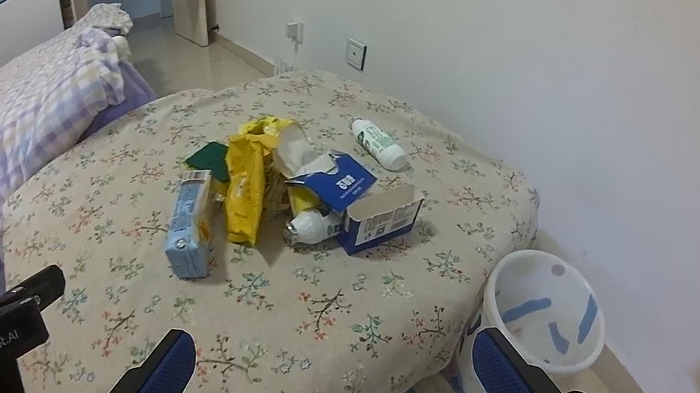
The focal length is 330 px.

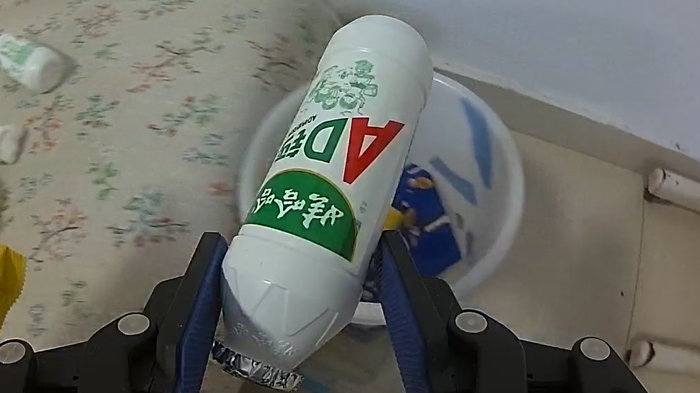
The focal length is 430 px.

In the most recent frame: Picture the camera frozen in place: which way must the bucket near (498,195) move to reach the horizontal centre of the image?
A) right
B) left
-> B
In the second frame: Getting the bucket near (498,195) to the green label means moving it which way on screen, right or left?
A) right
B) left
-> B
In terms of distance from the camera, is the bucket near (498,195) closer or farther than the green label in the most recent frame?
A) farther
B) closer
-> A
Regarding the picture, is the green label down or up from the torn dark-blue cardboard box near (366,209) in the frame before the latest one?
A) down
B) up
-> B
